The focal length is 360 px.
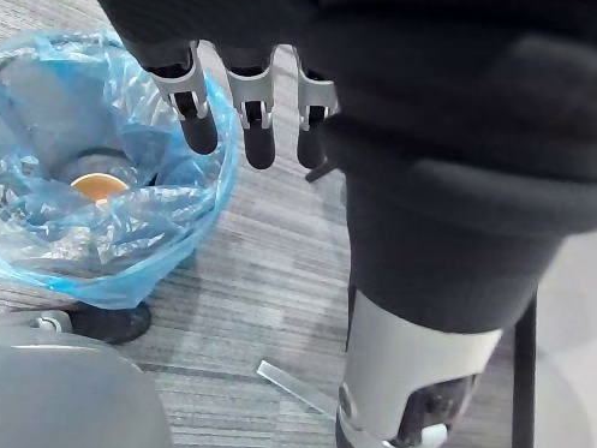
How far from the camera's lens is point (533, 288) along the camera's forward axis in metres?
0.070

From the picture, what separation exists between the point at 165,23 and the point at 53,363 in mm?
180

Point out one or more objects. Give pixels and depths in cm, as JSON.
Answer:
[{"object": "blue plastic bag", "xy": [6, 257], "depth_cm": 26.2}]

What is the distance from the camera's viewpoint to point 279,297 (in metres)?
0.637

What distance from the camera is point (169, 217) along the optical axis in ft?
1.067

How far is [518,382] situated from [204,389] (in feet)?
2.417

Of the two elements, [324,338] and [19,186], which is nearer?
[19,186]

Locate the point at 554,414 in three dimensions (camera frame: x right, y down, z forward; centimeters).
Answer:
(57.8, 43.1, 79.1)

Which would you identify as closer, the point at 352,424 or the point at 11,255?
the point at 352,424

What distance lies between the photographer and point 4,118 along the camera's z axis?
1.123 feet

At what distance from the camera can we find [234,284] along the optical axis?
23.95 inches

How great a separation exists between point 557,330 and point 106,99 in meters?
0.998

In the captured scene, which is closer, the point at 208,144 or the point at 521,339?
the point at 208,144

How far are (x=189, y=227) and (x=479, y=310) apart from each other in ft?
0.945

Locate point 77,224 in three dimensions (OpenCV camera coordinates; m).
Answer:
(-0.173, 0.000, 0.302)

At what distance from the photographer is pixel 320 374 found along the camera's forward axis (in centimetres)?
64.9

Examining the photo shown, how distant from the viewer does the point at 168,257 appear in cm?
31.0

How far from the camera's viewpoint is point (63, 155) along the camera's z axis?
1.512ft
